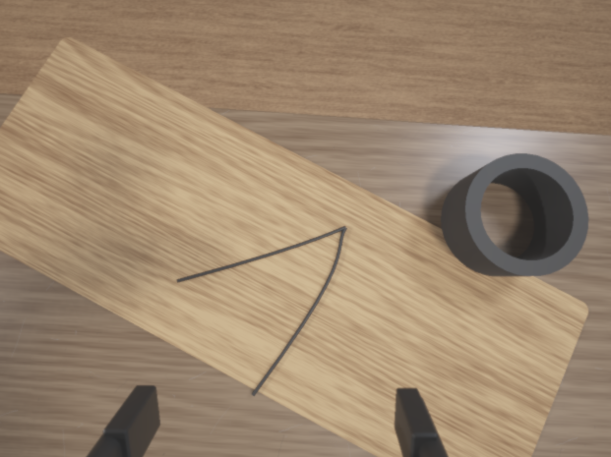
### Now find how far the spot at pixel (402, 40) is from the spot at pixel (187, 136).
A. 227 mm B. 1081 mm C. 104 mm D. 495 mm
B

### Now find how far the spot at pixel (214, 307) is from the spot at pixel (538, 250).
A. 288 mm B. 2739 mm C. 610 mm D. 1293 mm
A

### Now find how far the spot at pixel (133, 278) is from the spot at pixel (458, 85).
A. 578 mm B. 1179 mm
B

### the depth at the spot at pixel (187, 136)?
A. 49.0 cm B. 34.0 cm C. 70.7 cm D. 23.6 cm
B

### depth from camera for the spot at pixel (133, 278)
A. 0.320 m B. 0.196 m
A

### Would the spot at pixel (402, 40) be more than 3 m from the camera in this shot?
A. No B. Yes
A

